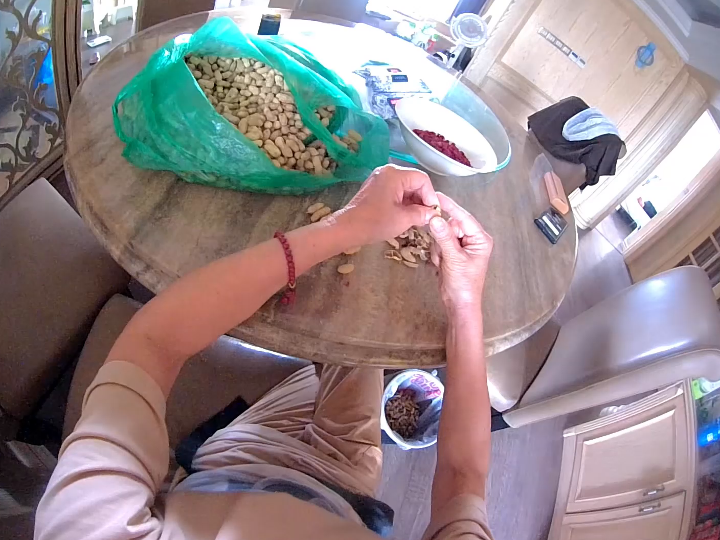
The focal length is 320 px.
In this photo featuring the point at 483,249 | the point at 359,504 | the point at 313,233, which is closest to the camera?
the point at 313,233

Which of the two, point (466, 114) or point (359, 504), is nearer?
point (359, 504)

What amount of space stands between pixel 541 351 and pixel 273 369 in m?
0.78

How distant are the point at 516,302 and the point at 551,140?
1.10 m

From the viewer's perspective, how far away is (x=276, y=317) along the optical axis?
323 mm

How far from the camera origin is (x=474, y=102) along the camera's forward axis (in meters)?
0.85

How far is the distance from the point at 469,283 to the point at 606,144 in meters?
1.16

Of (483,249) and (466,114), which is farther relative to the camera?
(466,114)

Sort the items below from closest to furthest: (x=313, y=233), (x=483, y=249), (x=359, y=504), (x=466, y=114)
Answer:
(x=313, y=233) → (x=483, y=249) → (x=359, y=504) → (x=466, y=114)

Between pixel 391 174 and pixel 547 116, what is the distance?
1.39m

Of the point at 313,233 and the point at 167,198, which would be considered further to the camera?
the point at 167,198

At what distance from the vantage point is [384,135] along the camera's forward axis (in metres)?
0.43

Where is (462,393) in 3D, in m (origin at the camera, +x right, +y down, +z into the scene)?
(0.121, 0.147, 0.340)

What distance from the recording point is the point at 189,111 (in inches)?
11.76

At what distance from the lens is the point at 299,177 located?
1.248 ft

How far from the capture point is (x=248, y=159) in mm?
329

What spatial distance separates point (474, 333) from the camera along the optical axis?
0.34m

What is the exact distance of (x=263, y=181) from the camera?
1.173ft

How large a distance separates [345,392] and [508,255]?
375 millimetres

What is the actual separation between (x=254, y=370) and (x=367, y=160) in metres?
0.43

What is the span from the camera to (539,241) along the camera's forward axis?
1.953ft

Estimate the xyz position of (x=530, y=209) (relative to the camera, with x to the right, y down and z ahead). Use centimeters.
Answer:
(40.2, -14.2, 65.5)

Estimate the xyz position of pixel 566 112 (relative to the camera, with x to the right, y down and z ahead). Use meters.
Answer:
(0.945, -0.714, 1.075)
